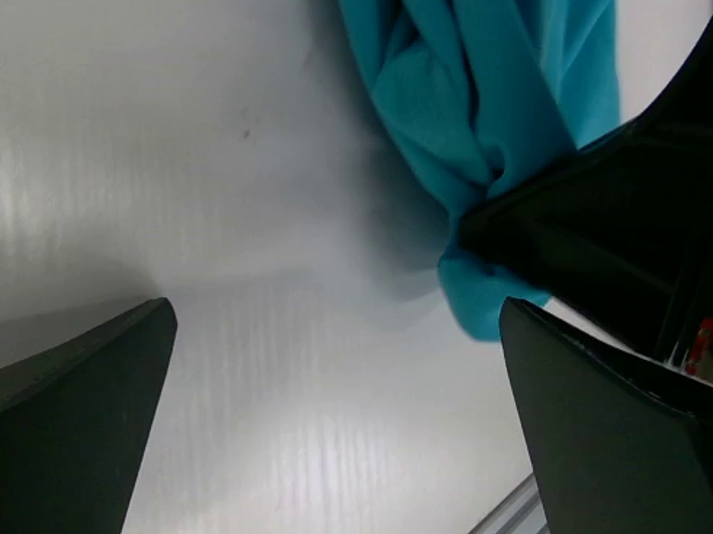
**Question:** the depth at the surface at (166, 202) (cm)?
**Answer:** roughly 14.8 cm

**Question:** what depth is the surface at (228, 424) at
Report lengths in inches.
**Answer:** roughly 6.8 in

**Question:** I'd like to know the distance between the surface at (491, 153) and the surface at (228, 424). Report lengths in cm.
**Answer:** roughly 11.6 cm

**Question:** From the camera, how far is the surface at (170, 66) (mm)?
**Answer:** roughly 145 mm

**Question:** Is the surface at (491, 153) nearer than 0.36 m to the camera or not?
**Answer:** yes

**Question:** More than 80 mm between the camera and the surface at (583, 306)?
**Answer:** yes

